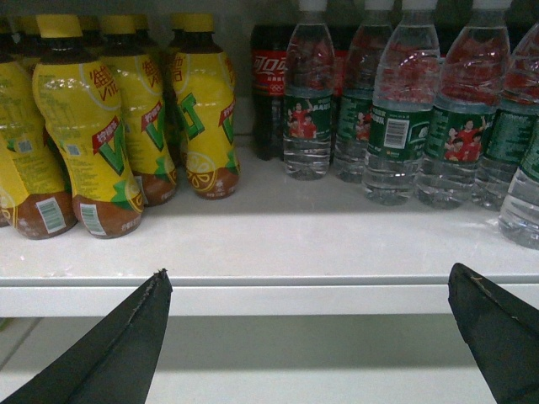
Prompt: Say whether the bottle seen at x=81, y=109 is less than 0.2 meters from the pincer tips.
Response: No.

